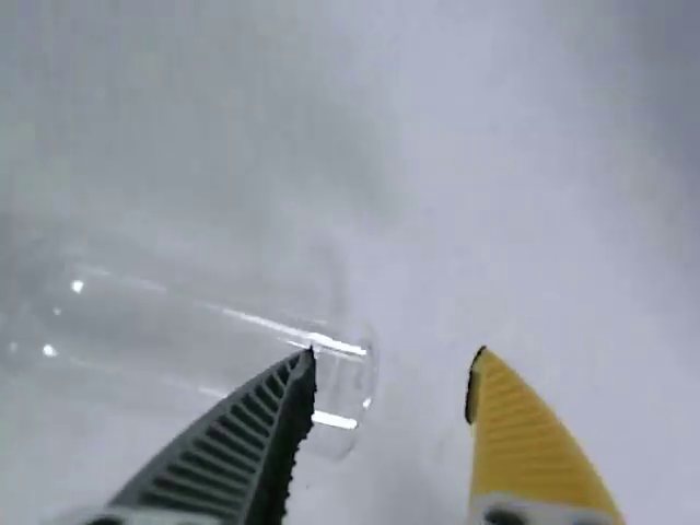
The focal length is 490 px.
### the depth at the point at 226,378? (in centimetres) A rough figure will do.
16 cm.

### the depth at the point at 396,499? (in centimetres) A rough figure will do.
17 cm.

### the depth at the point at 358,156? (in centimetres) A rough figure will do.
16 cm.

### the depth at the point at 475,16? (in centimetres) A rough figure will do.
16 cm.

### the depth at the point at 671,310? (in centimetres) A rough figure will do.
20 cm.

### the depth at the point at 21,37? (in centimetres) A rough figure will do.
13 cm.

